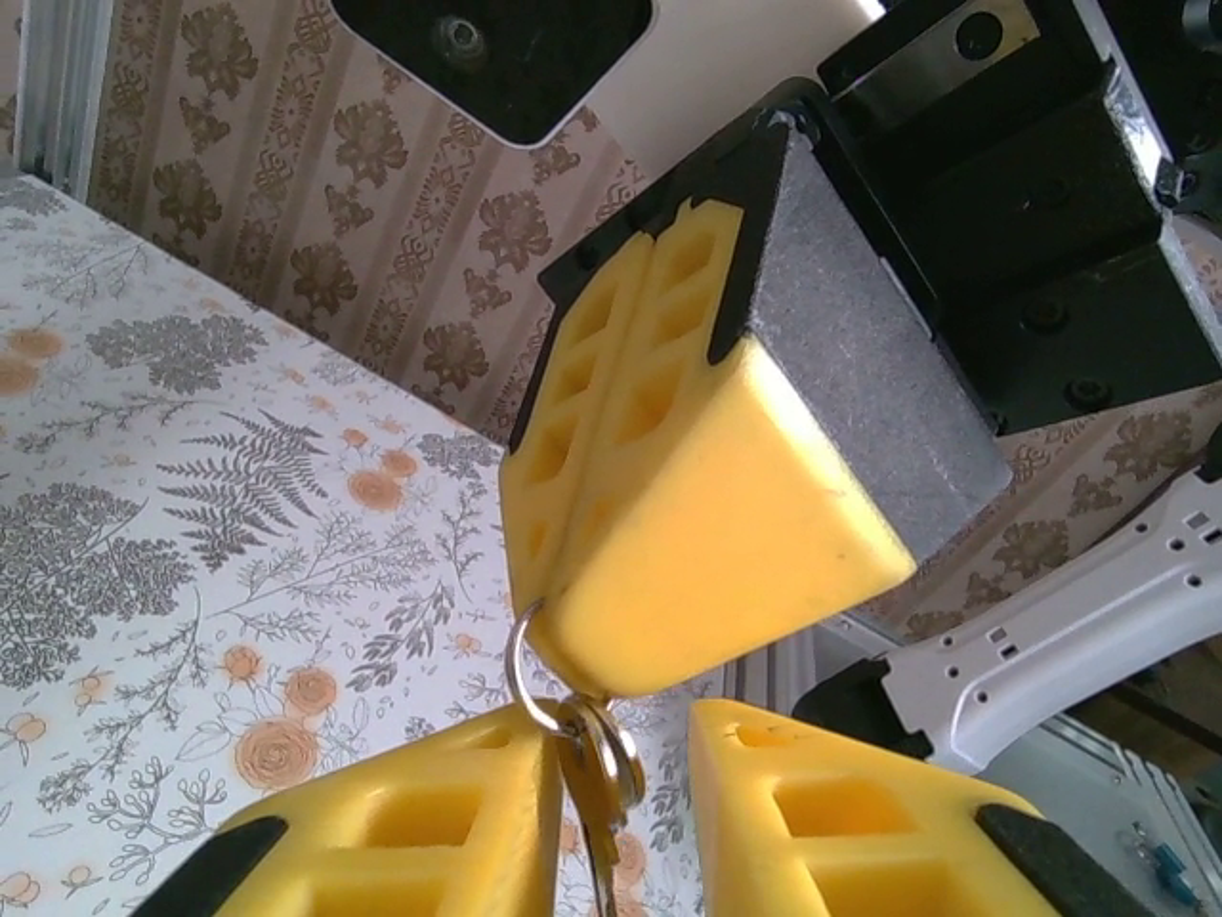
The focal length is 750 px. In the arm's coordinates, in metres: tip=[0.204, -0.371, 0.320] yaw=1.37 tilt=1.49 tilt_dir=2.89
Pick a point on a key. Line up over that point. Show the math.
Key: at (600, 763)
Spot straight below the gripper: (622, 736)
Offset right in the image ~ -0.005 m
Offset up in the image ~ -0.008 m
Image right, in the arm's axes = (cos(yaw), sin(yaw)) = (cos(1.37), sin(1.37)) = (0.199, 0.980)
Image up, in the arm's axes = (-sin(yaw), cos(yaw)) = (-0.980, 0.199)
Move = offset right * image right + offset up * image up = -0.005 * (0.199, 0.980) + (-0.008) * (-0.980, 0.199) = (0.007, -0.006) m
New position = tip + move = (0.204, -0.371) + (0.007, -0.006) = (0.211, -0.377) m
Distance to move = sqrt(0.007**2 + (-0.006)**2) = 0.009 m
Lined up before moving (within 0.02 m)? 0.009 < 0.02, so yes
